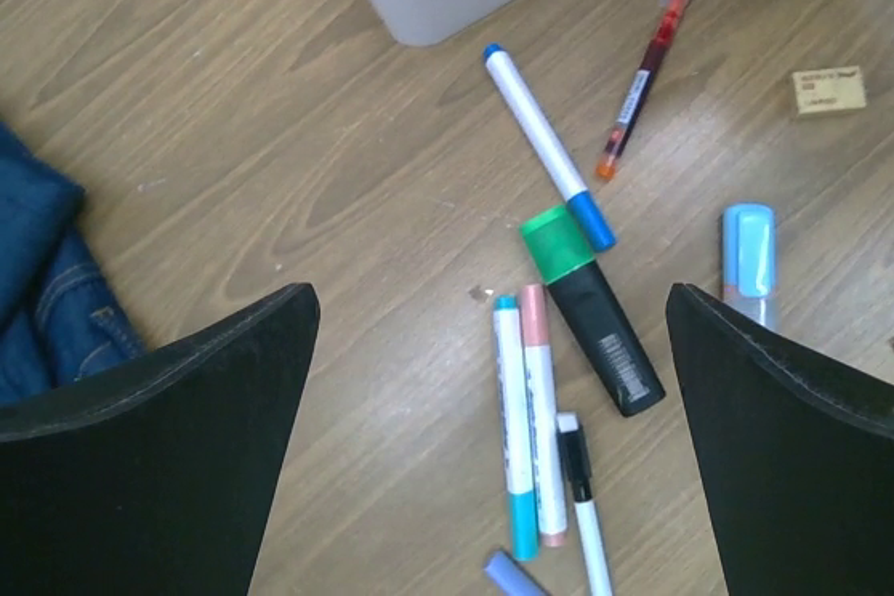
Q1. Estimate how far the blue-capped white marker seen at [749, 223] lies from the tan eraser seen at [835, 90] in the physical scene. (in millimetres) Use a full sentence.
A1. The distance from the tan eraser seen at [835, 90] to the blue-capped white marker seen at [749, 223] is 81mm.

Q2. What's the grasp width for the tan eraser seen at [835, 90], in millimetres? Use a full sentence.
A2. The tan eraser seen at [835, 90] has a width of 23mm.

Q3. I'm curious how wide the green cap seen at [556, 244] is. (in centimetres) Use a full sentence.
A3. The green cap seen at [556, 244] is approximately 2.7cm in width.

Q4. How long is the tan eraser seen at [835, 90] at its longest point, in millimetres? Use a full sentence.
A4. The length of the tan eraser seen at [835, 90] is about 33mm.

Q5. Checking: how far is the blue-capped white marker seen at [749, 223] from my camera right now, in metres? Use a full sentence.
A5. Relative to the camera, the blue-capped white marker seen at [749, 223] sits at a depth of 0.297m.

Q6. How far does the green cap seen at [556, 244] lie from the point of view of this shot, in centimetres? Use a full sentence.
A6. The z-distance from the camera to the green cap seen at [556, 244] is 30.6cm.

